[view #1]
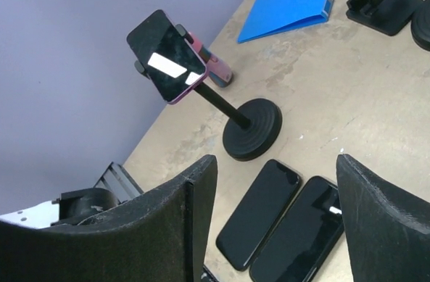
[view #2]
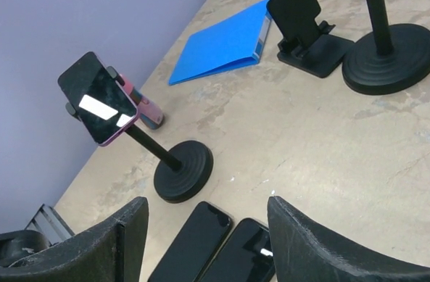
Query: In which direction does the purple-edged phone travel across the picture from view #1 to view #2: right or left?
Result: left
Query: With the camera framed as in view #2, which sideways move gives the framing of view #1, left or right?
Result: left
